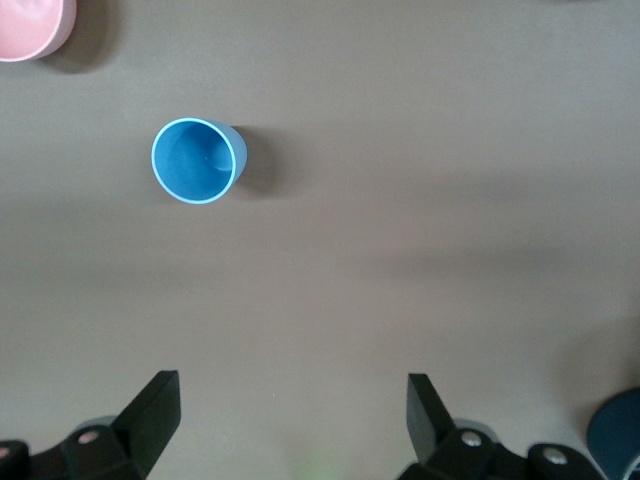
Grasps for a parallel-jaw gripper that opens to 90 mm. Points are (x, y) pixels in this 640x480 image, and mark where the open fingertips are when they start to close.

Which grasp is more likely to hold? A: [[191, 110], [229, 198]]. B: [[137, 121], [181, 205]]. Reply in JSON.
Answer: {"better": "A", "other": "slips"}

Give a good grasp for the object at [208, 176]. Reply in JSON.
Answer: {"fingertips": [[184, 113], [222, 200]]}

